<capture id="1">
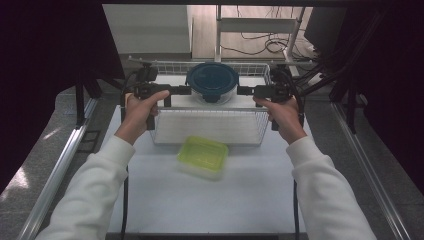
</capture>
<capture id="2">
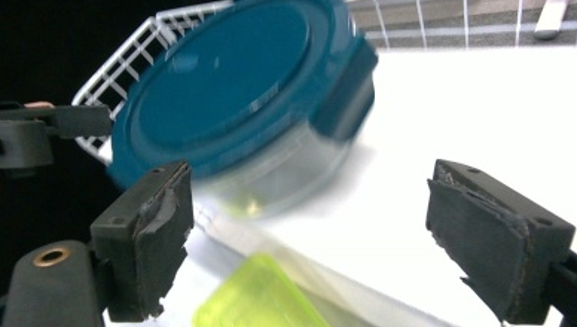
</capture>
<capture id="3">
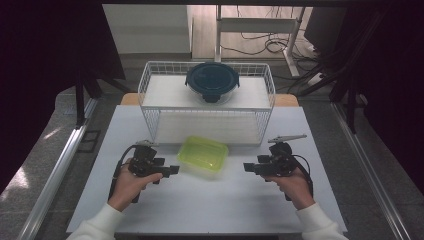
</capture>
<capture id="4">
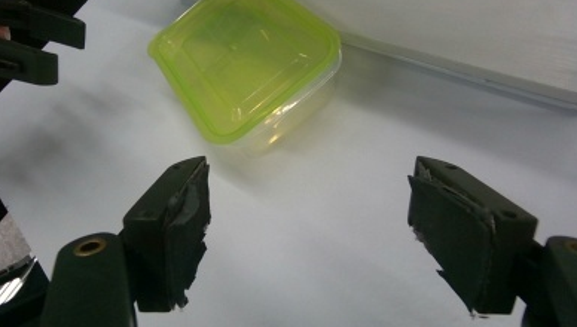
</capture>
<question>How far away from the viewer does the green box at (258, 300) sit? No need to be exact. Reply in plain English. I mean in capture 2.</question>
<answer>337mm from the camera.</answer>
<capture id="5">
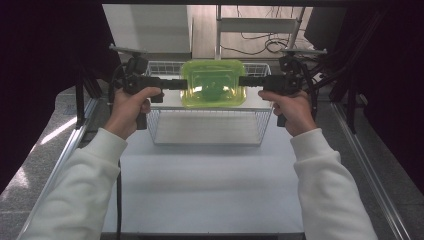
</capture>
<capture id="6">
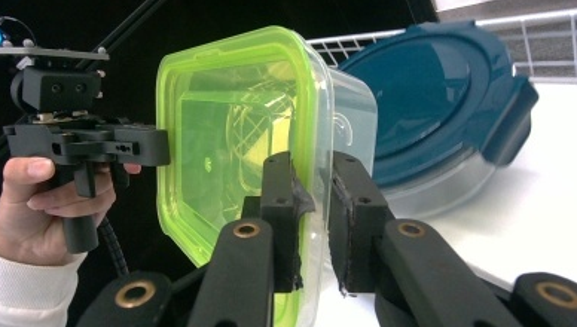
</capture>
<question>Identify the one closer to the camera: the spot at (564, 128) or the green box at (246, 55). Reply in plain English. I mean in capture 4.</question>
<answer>The spot at (564, 128), by the look of it.</answer>
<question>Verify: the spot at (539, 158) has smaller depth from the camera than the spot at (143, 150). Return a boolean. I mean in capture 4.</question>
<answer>true</answer>
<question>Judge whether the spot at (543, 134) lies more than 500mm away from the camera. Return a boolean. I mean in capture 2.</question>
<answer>false</answer>
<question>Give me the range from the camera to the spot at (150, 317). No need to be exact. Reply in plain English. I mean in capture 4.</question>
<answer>I'd estimate 224mm.</answer>
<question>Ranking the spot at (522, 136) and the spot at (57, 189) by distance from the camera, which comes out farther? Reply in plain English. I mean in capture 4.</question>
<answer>It's the spot at (57, 189).</answer>
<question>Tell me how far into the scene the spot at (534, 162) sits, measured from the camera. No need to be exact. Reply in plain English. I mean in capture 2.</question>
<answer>Its depth is about 333mm.</answer>
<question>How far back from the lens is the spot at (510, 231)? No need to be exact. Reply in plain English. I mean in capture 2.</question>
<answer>Depth: 67mm.</answer>
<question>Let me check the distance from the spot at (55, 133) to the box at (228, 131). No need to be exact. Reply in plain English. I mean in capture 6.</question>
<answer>About 120mm.</answer>
